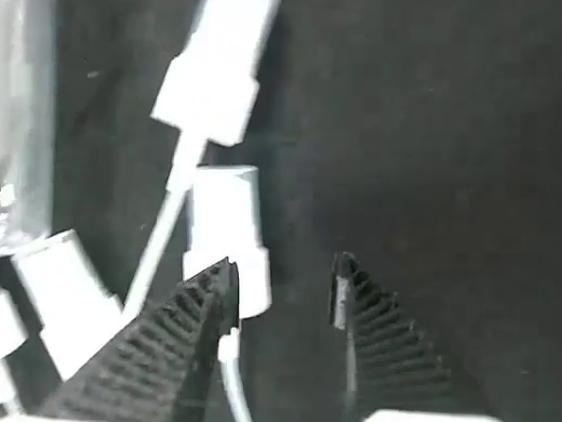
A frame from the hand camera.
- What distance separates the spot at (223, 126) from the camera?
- Maybe 5.2 in.
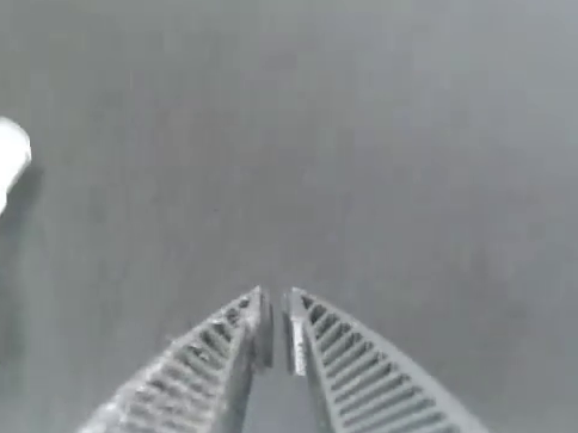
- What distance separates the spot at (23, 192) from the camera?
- Maybe 8.4 in.
